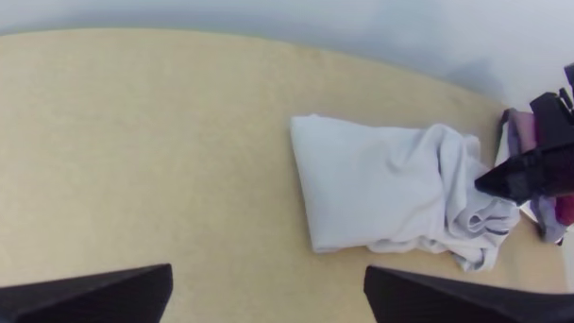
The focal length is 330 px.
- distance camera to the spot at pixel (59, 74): 31cm.
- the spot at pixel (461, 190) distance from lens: 33cm.
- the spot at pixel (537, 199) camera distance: 46cm.
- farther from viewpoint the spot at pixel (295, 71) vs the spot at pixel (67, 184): The spot at pixel (295, 71).
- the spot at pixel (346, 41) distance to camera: 52cm.
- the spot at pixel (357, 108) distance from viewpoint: 44cm.
